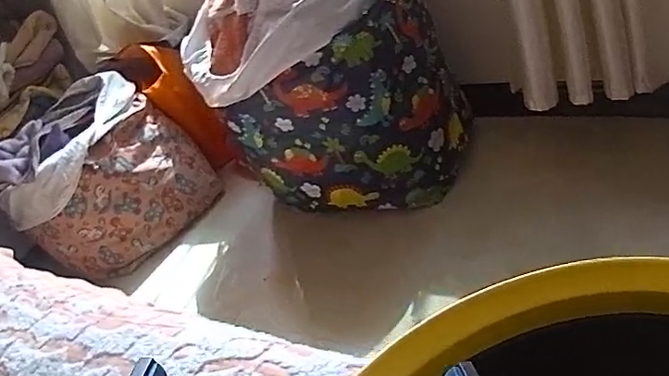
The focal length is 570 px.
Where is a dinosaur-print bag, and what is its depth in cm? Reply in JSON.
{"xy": [367, 123], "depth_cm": 110.0}
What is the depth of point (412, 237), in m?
1.176
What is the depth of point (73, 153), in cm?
130.2
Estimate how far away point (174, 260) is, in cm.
143.8
